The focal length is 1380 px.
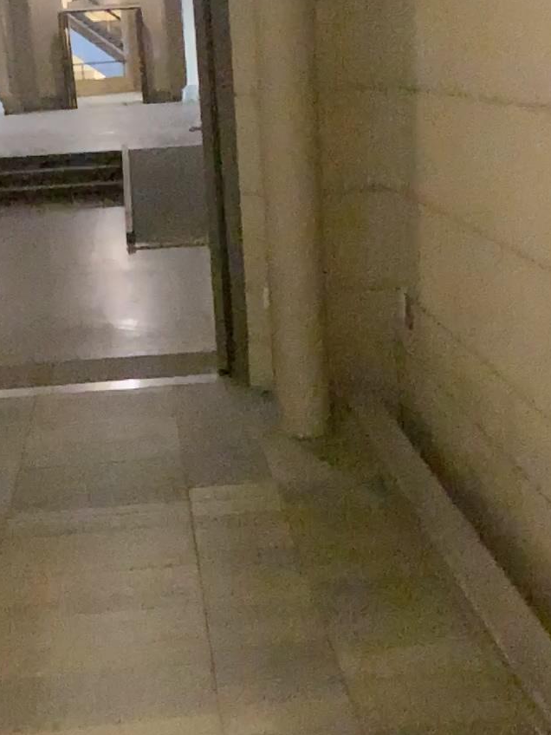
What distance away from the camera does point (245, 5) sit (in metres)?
4.88

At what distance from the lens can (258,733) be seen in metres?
2.98

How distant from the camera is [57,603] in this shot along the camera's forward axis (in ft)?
12.2

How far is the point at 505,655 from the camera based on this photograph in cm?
325

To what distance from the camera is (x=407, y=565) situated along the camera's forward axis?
12.8 feet

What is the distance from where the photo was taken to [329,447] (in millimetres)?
4956

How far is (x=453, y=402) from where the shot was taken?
464 centimetres

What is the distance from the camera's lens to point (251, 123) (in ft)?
16.3

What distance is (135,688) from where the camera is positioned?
322cm
